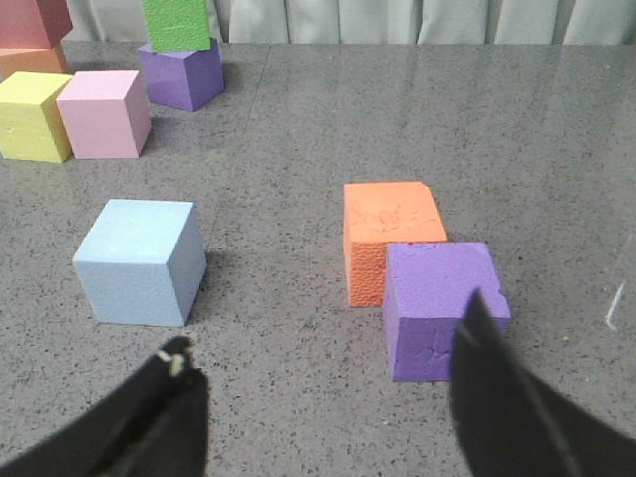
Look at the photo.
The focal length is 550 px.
Input: For pixel (56, 175) and pixel (542, 90), whose distance to the camera is larger?
Output: pixel (542, 90)
Input: Tell me how far into the scene pixel (500, 340) sits, measured from the camera. Give it in inches. Round it. Digits only.
Output: 4
Input: Pixel (349, 29) and pixel (37, 331): which is further from the camera?
Output: pixel (349, 29)
Input: Who's farther from the camera here, pixel (446, 209) or pixel (11, 287)?
Output: pixel (446, 209)
Input: Find the real distance, not the image one, between pixel (446, 209) and pixel (349, 29). Give it in inches. Round it. Digits only.
Output: 15
Input: Pixel (542, 90) and pixel (56, 175): distance? Give it in inches. Round it. Digits only.
Output: 20
